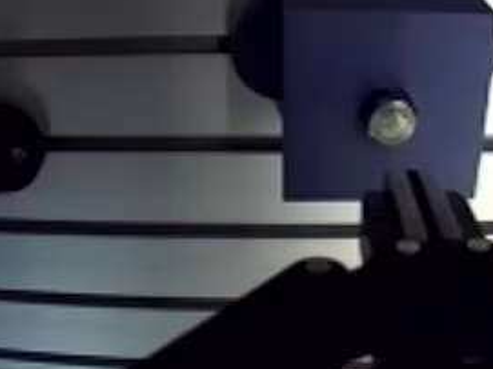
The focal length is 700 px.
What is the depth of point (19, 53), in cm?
31.4
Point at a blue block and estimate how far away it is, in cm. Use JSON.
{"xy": [386, 24], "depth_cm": 23.1}
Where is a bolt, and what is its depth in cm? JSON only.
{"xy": [392, 117], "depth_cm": 24.0}
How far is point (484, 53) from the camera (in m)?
0.236
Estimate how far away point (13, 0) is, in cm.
29.8
